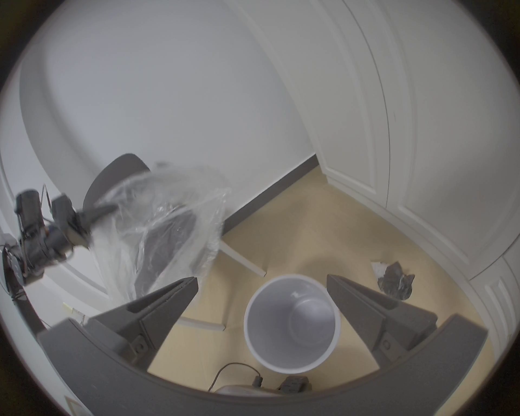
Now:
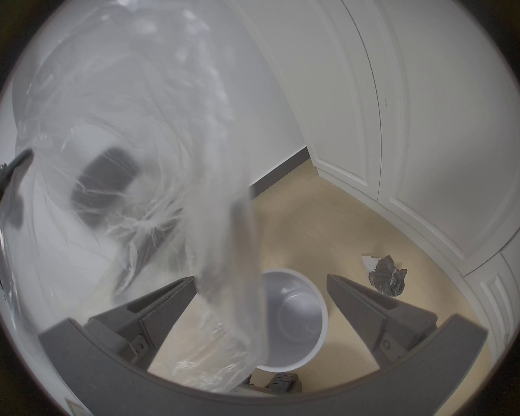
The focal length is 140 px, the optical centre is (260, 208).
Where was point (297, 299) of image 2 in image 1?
[308, 304]
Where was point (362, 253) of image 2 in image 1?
[372, 260]
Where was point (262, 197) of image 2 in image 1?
[272, 204]
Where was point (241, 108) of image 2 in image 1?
[251, 118]
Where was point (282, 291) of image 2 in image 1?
[292, 295]
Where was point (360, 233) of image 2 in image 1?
[369, 240]
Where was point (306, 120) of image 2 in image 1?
[315, 130]
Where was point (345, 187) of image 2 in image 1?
[354, 195]
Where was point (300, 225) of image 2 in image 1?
[310, 232]
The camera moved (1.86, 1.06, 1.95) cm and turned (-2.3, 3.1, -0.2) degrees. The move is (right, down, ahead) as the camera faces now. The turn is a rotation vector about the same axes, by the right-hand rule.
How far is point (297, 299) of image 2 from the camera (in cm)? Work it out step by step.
Same point in image 1: (308, 304)
Lens distortion: too large to triangulate
Depth ≈ 42.9 cm
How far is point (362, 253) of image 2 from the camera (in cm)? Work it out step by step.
Same point in image 1: (372, 260)
Lens distortion: too large to triangulate
Depth ≈ 42.2 cm
